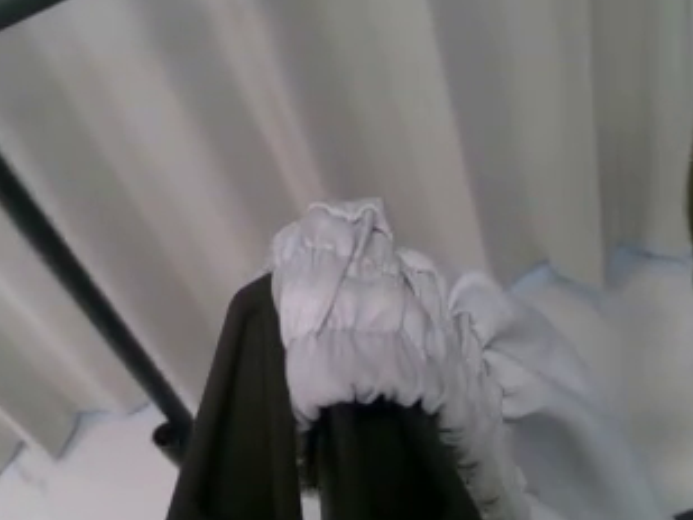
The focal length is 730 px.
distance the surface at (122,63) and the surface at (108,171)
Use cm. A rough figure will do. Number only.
19
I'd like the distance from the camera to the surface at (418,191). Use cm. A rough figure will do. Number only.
137
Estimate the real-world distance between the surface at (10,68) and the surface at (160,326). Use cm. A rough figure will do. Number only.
57
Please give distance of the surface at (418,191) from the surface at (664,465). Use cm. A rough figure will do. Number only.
61
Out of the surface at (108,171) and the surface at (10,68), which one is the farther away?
surface at (108,171)
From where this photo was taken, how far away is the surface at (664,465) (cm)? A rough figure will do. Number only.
123
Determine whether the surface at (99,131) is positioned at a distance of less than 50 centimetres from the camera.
No
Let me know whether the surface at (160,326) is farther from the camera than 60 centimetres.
Yes
